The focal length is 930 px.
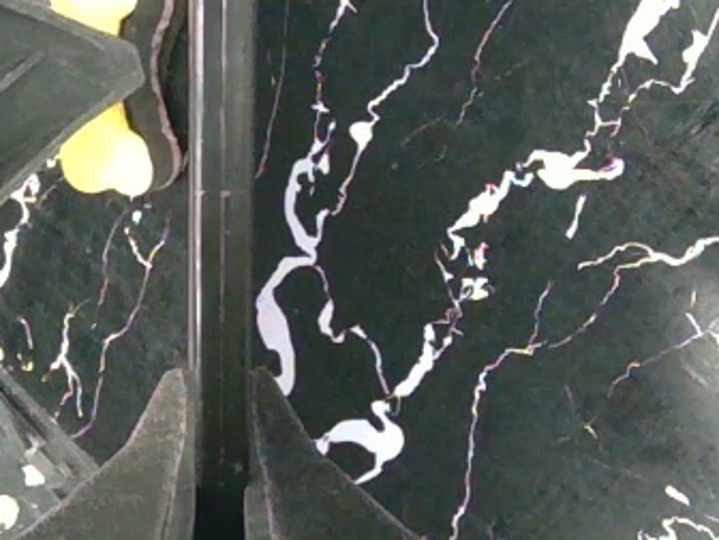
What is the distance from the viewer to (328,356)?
0.945 feet

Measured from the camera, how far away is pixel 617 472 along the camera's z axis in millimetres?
251

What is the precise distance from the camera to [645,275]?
9.30 inches

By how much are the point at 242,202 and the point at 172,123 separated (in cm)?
21.1

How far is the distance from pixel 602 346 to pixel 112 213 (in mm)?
170

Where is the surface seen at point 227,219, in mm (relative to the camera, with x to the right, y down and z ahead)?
(-13, -5, 89)

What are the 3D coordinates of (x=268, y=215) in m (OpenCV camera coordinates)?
(-0.029, -0.017, 0.287)

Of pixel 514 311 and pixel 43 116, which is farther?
pixel 514 311

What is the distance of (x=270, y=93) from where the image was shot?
276 mm

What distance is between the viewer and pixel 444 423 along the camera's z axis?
273 millimetres

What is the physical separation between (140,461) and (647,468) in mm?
179

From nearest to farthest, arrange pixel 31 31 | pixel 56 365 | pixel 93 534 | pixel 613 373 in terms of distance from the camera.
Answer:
pixel 93 534 → pixel 31 31 → pixel 613 373 → pixel 56 365

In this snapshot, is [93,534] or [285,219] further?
[285,219]

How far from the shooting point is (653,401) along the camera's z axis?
0.794 ft

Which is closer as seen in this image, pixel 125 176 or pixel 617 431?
pixel 617 431

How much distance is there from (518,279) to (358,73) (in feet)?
0.234

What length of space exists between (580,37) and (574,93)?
1.3cm

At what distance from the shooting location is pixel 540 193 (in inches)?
9.61

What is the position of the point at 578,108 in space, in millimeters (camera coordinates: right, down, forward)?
(52, -39, 234)

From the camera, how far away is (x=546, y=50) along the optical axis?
0.235 meters

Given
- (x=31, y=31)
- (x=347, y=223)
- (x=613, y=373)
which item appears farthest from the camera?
(x=347, y=223)

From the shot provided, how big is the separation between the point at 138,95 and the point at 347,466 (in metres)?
0.133

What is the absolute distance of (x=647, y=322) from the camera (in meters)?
0.238
